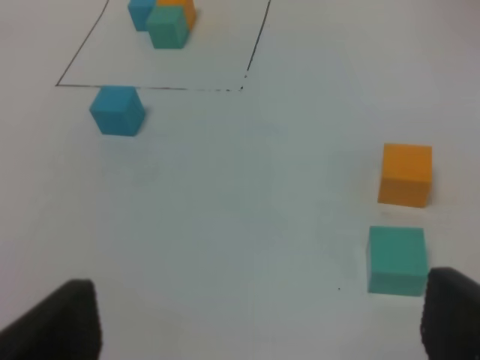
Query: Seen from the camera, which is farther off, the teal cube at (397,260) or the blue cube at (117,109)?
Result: The blue cube
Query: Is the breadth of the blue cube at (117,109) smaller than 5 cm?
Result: No
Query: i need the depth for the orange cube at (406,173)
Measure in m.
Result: 0.390 m
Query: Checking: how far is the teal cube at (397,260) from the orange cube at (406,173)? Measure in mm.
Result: 83 mm
